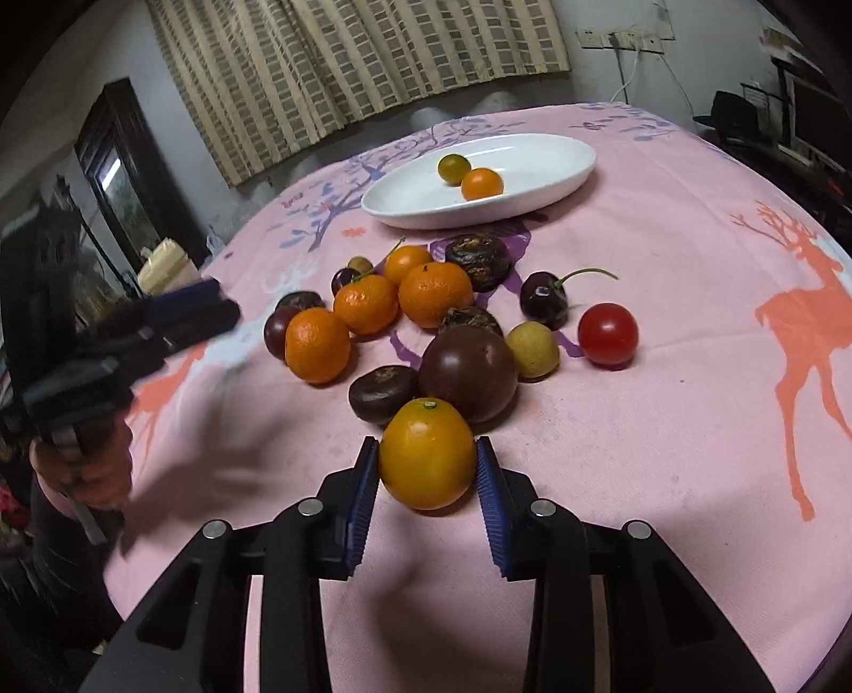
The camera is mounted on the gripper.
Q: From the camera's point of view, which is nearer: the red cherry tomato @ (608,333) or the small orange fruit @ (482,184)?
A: The red cherry tomato.
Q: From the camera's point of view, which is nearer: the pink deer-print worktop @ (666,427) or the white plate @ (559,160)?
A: The pink deer-print worktop.
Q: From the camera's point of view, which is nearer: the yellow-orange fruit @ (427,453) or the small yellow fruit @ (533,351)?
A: The yellow-orange fruit.
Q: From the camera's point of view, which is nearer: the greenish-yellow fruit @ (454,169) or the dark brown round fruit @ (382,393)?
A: The dark brown round fruit.
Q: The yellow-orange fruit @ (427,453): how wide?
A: Roughly 3.4 centimetres.
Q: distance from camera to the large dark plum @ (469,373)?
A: Roughly 12.1 centimetres.
